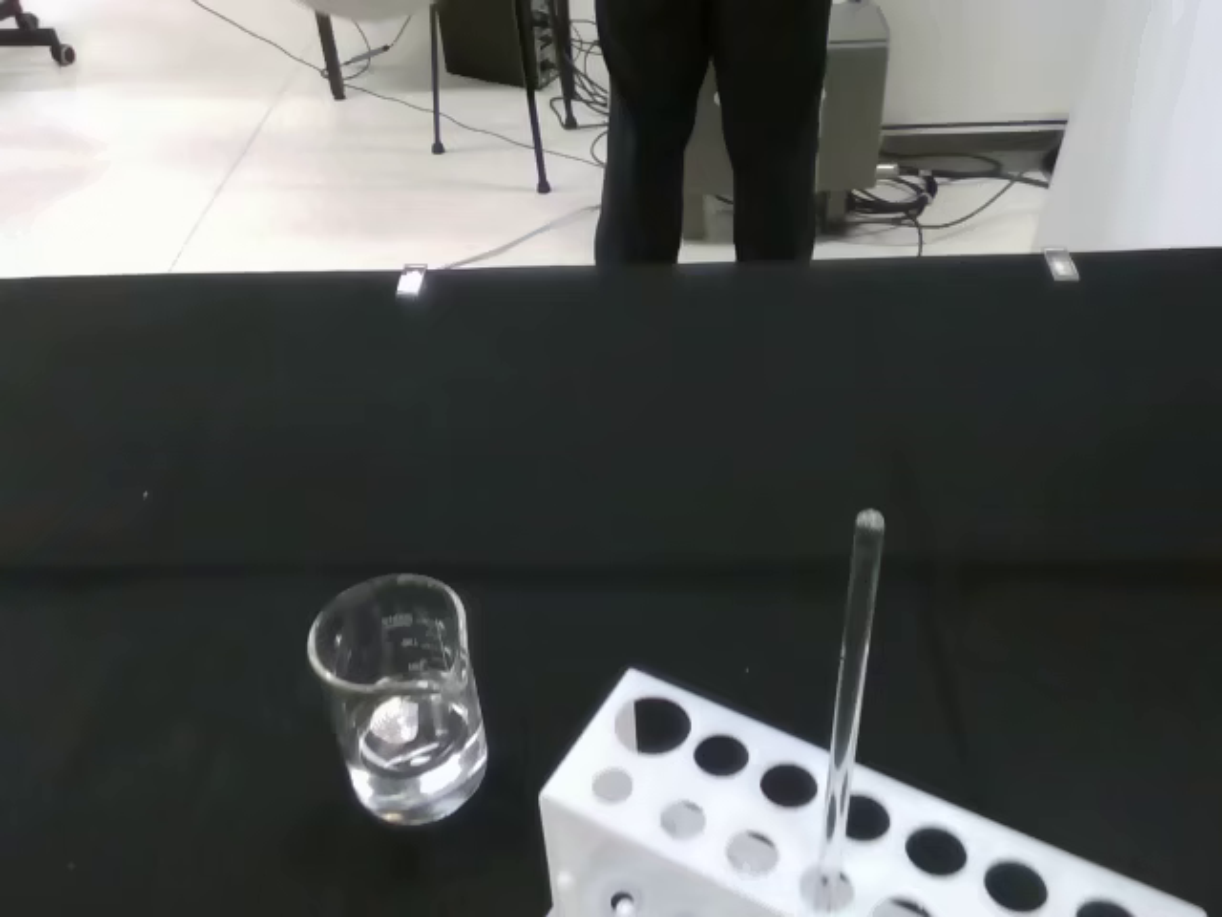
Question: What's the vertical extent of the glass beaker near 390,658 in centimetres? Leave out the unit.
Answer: 9.7

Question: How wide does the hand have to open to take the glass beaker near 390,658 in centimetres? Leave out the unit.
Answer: 6.3

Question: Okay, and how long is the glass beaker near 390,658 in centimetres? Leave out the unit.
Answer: 11.4

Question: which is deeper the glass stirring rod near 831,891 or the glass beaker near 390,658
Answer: glass beaker

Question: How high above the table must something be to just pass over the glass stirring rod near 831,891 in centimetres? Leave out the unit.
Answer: 24.8

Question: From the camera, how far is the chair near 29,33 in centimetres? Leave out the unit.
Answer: 329.7

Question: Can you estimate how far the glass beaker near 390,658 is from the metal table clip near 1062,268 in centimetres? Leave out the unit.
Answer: 61.4

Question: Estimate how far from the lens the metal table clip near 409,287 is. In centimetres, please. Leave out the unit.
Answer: 91.5

